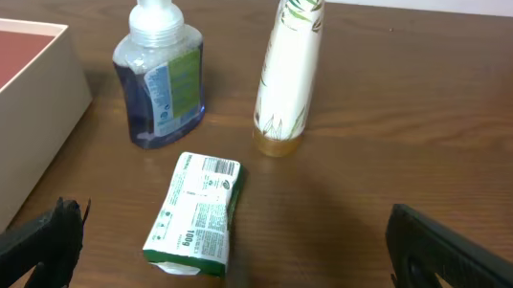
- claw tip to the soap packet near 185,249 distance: 12 cm
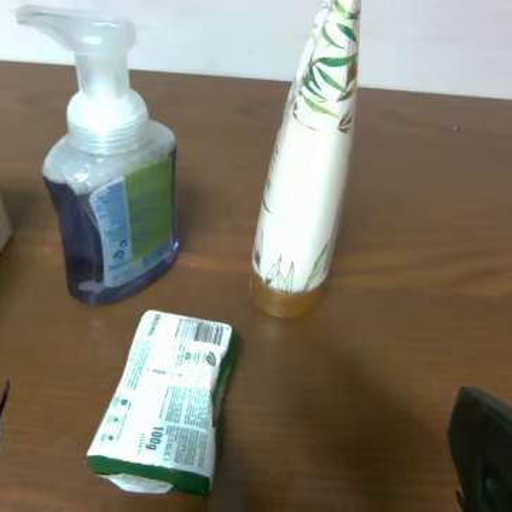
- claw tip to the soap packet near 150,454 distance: 12 cm
